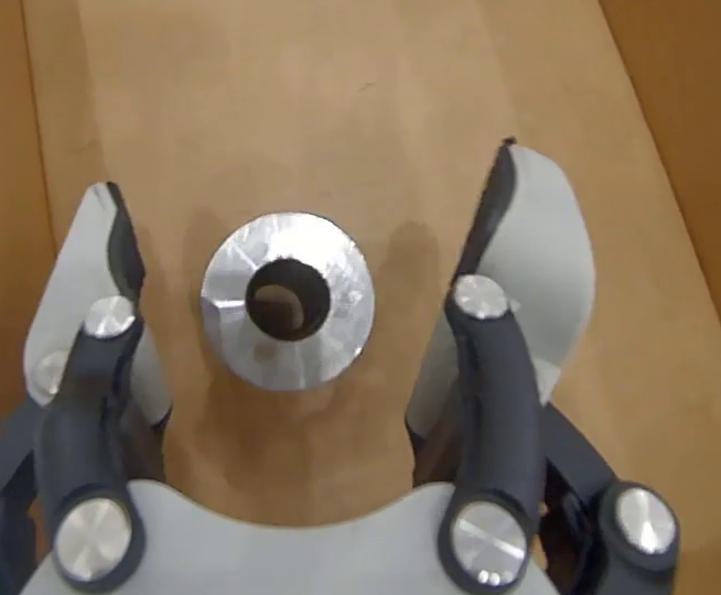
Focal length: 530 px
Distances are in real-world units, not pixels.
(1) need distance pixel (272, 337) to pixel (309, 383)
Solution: The distance is about 0.012 meters.
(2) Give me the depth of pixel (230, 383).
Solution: Pixel (230, 383) sits about 0.162 meters away.
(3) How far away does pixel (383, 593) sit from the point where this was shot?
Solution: That's 0.061 meters.
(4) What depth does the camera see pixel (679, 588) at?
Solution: 0.177 meters, roughly.
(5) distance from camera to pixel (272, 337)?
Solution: Somewhere near 0.114 meters.
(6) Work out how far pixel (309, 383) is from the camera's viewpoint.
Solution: Maybe 0.116 meters.
